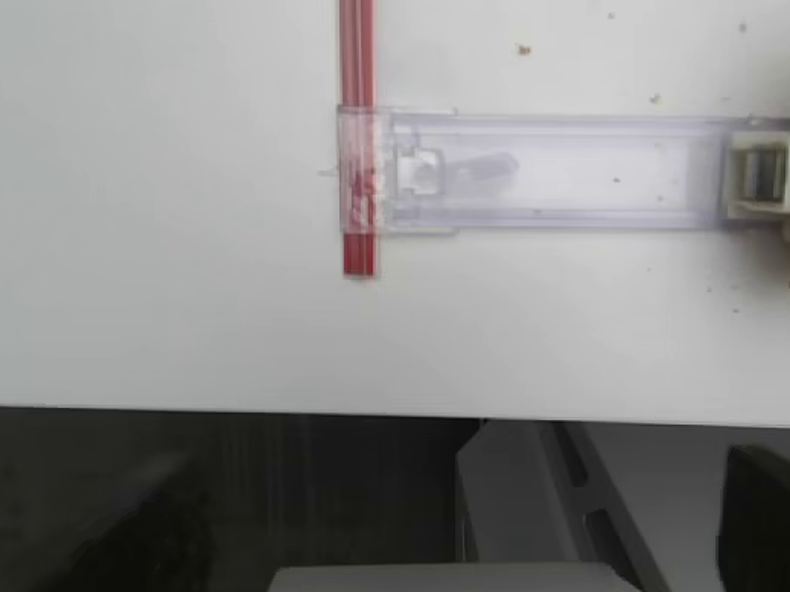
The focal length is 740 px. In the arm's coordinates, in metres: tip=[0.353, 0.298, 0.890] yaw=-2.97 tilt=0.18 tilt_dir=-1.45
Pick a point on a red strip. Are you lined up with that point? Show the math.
Red strip: pixel (359, 244)
Where the gripper would land: (457, 340)
Gap right in the image ≈ -0.031 m
Gap up in the image ≈ 0.032 m
Image right, in the arm's axes = (cos(yaw), sin(yaw)) = (cos(-2.97), sin(-2.97)) = (-0.985, -0.171)
Image up, in the arm's axes = (-sin(yaw), cos(yaw)) = (0.171, -0.985)
Move = gap right × image right + gap up × image up = -0.031 × (-0.985, -0.171) + 0.032 × (0.171, -0.985) = (0.036, -0.026) m
Target = tip + move = (0.353, 0.298) + (0.036, -0.026) = (0.389, 0.272) m
Distance to move = √(0.036² + (-0.026)²) = 0.044 m
Lined up (within 0.02 m)? 0.044 ≥ 0.02, so no
